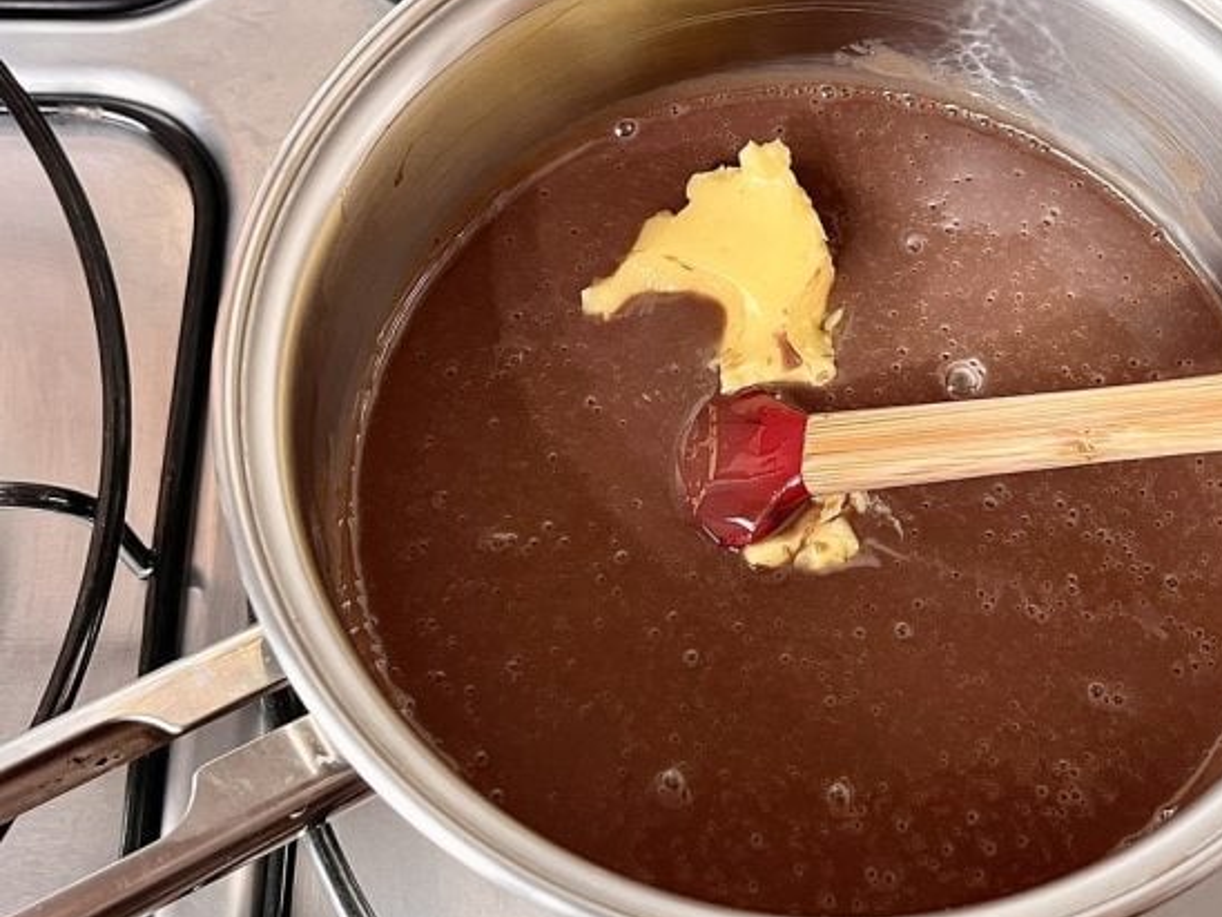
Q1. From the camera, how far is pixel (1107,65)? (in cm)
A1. 42

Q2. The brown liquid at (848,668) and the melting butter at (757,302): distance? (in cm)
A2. 7

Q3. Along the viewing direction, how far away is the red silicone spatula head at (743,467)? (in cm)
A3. 39

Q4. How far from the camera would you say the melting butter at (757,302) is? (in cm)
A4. 41

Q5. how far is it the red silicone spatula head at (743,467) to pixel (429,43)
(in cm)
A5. 9

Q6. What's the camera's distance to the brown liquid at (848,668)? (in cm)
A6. 39

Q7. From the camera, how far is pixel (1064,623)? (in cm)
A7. 40

